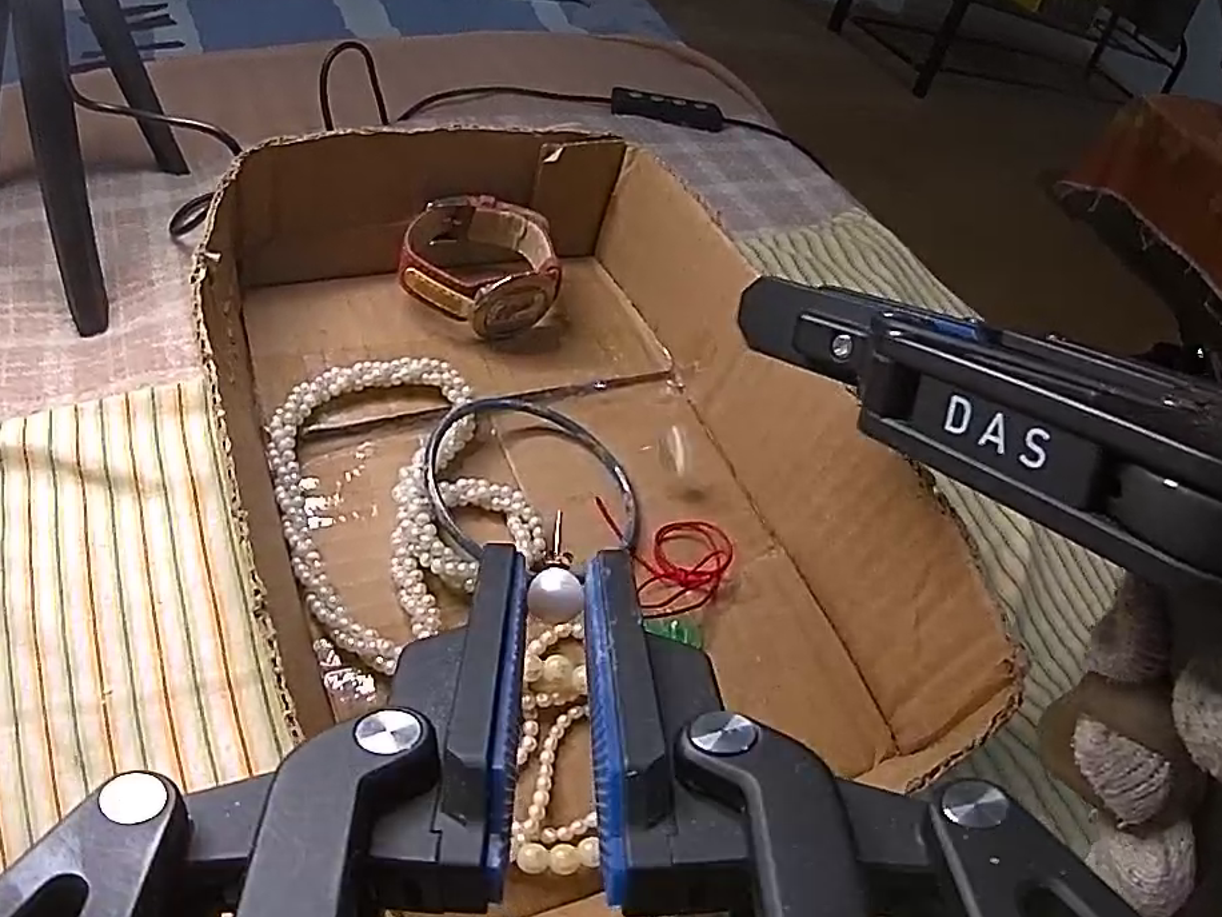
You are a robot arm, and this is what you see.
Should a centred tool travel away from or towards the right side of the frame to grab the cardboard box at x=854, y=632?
towards
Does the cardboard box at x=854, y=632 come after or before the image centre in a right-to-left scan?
before
